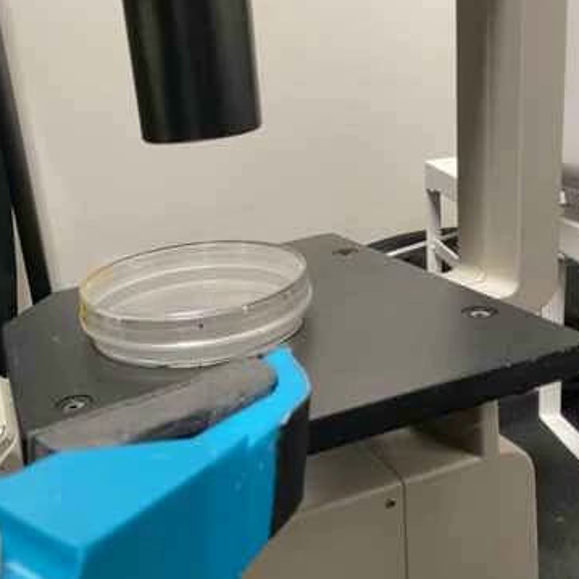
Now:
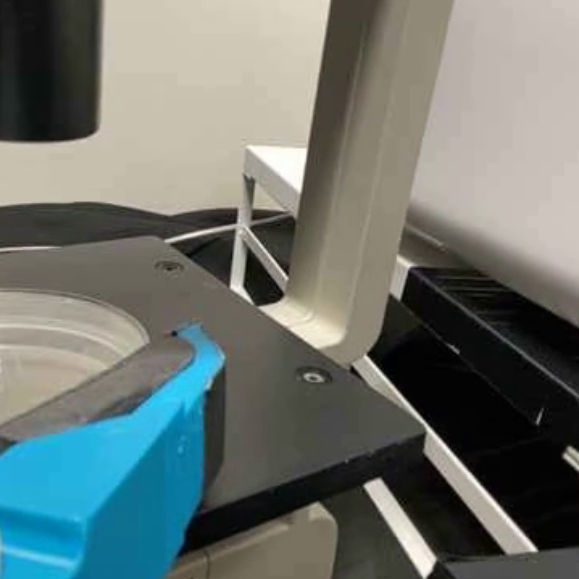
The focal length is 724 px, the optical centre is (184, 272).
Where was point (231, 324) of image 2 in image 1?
[401, 285]
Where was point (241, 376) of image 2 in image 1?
[411, 319]
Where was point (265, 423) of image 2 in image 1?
[432, 346]
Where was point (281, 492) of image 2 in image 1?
[446, 391]
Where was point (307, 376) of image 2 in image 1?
[473, 313]
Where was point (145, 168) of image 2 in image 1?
[340, 209]
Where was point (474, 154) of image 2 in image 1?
out of view
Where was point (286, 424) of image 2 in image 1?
[451, 346]
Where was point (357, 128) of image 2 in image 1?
[497, 95]
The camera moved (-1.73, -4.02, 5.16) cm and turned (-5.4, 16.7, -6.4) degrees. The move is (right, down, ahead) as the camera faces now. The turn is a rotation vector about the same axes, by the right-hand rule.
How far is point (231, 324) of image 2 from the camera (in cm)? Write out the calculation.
Same point in image 1: (401, 285)
Lens distortion: small
With the camera's turn undone = (401, 285) rotated by (5.4, -16.7, 6.4) degrees = (185, 229)
Parallax in y = 229 - 324 = -95 px
Pixels from centre = 229 - 272 = -43 px
Depth = (focal length * move down - pixels from centre * move ahead) / parallax = (724 * (-4.02) - (-43) * 5.16) / (-95) = (-2910.48 - (-221.88)) / (-95) = -2688.6 / (-95) = 28.3 cm
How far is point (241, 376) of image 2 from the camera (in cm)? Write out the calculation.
Same point in image 1: (411, 319)
Lens distortion: small
With the camera's turn undone = (411, 319) rotated by (5.4, -16.7, 6.4) degrees = (190, 262)
Parallax in y = 262 - 376 = -114 px
Pixels from centre = 262 - 272 = -10 px
Depth = (focal length * move down - pixels from centre * move ahead) / parallax = (724 * (-4.02) - (-10) * 5.16) / (-114) = (-2910.48 - (-51.6)) / (-114) = -2858.88 / (-114) = 25.1 cm
